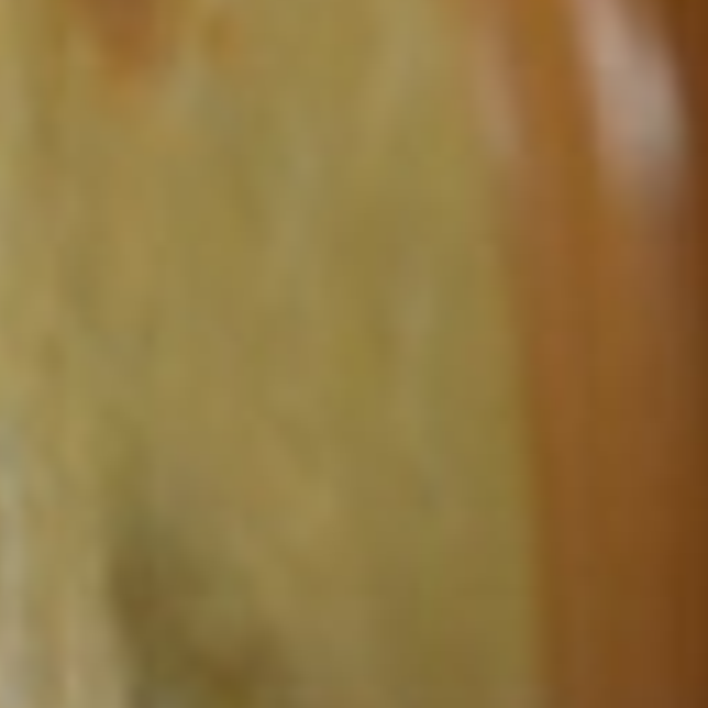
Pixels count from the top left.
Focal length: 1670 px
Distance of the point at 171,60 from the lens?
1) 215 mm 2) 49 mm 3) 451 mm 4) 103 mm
2
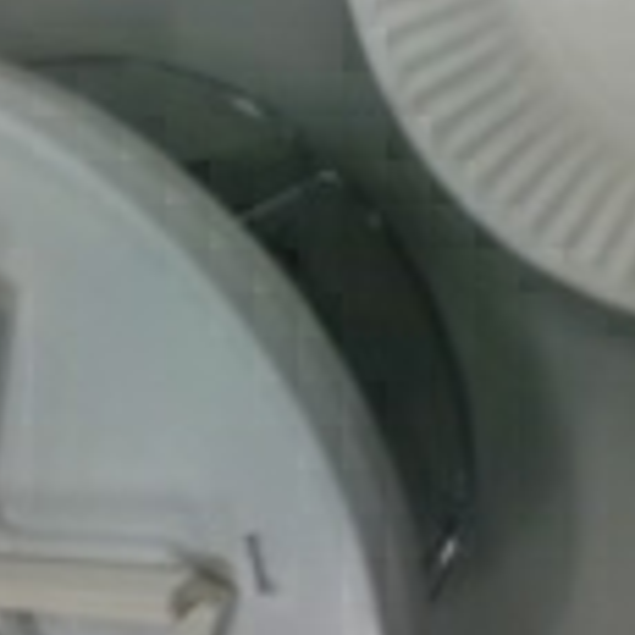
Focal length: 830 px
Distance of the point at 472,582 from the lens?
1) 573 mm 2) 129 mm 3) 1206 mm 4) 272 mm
4
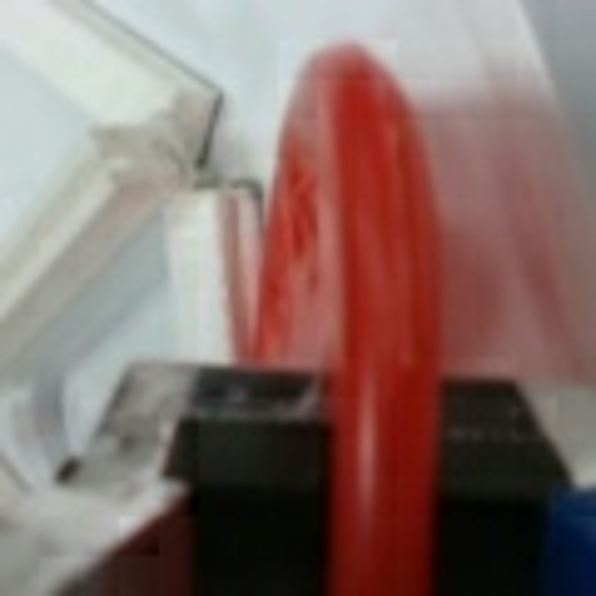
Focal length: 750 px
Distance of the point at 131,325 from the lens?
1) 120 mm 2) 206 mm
1
